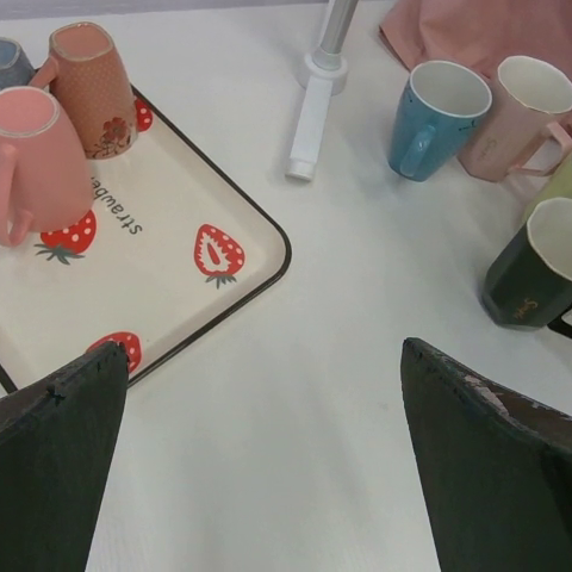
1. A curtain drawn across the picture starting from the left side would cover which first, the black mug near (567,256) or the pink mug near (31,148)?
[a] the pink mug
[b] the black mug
[a]
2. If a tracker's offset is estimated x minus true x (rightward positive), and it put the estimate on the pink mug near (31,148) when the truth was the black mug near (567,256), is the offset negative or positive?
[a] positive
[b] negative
[b]
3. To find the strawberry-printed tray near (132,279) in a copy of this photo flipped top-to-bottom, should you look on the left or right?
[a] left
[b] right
[a]
